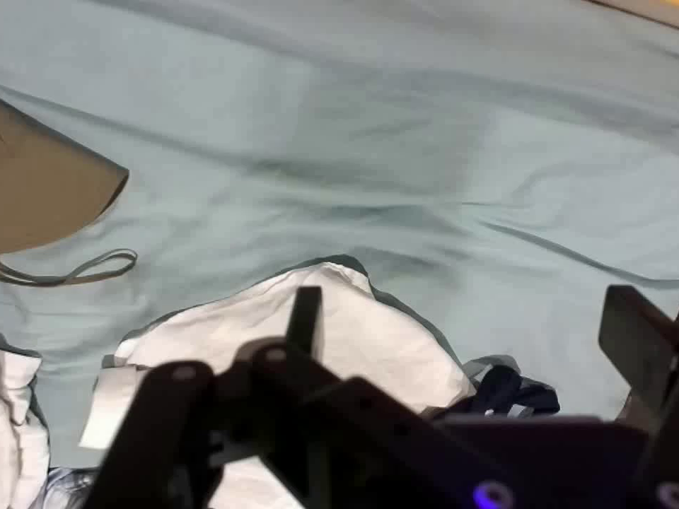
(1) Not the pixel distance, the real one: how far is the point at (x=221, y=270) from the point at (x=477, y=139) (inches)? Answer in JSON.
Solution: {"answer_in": 10.7}
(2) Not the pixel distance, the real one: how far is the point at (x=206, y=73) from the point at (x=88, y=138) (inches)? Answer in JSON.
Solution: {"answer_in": 4.6}
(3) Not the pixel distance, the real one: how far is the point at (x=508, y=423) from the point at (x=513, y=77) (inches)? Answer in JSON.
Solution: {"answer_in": 15.7}
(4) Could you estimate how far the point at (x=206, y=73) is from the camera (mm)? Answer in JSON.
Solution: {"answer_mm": 428}
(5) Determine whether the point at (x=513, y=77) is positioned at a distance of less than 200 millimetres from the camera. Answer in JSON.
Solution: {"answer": false}
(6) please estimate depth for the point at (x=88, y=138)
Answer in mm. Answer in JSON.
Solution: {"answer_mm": 451}
